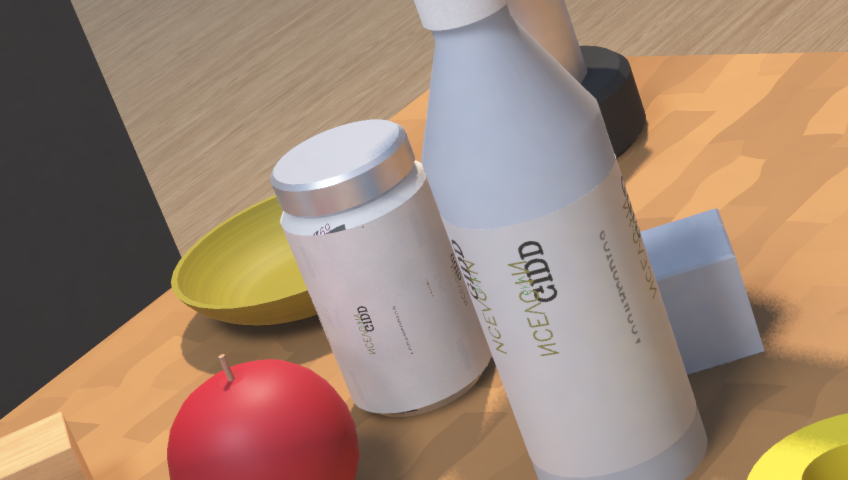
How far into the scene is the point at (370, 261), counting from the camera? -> ~0.787 m
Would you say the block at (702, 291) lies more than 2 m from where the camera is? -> no
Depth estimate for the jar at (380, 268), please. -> ~0.789 m
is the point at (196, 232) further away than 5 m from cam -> no
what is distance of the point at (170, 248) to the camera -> ~1.473 m
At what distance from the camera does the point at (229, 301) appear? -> ~0.964 m
